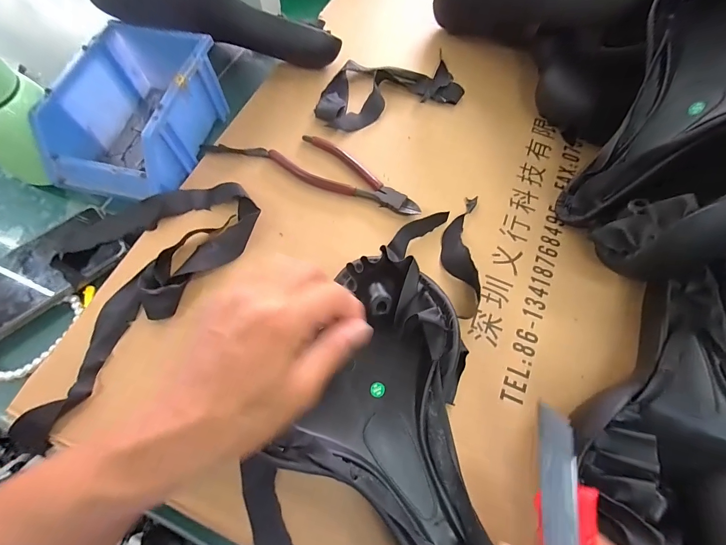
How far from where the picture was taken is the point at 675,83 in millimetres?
274

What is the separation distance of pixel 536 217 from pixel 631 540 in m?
0.27

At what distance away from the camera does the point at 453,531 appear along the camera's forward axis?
0.715 feet

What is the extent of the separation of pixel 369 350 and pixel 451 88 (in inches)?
13.25

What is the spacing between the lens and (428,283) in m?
0.26

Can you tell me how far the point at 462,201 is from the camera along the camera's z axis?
35.3 centimetres

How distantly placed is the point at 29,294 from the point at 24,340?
0.04m

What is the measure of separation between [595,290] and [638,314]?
0.127ft

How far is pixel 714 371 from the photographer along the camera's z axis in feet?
0.86

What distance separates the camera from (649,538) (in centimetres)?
19.2

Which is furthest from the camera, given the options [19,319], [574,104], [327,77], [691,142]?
[327,77]

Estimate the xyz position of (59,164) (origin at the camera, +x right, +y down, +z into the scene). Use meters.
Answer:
(-0.293, -0.104, 0.324)

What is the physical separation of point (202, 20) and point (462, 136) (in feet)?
1.03

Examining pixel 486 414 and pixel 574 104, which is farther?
pixel 574 104

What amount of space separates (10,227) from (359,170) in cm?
36.3

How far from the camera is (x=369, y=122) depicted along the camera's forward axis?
0.39 metres

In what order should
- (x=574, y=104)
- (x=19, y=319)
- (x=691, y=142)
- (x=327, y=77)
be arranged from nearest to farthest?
(x=691, y=142)
(x=19, y=319)
(x=574, y=104)
(x=327, y=77)

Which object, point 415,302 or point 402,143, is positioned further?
point 402,143

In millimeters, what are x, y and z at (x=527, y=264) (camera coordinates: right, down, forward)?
(161, -8, 329)

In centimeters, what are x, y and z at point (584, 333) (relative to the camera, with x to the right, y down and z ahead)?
(20.1, 5.6, 30.4)

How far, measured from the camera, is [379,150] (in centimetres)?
37.6

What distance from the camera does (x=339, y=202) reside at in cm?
34.3

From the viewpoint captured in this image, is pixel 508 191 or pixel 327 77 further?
pixel 327 77
